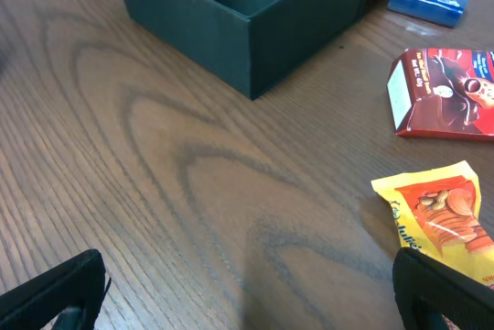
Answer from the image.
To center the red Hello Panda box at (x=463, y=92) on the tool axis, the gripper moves 157 millimetres to the right and 30 millimetres up.
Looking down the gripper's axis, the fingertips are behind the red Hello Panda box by 144 millimetres.
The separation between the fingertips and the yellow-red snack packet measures 150 millimetres.
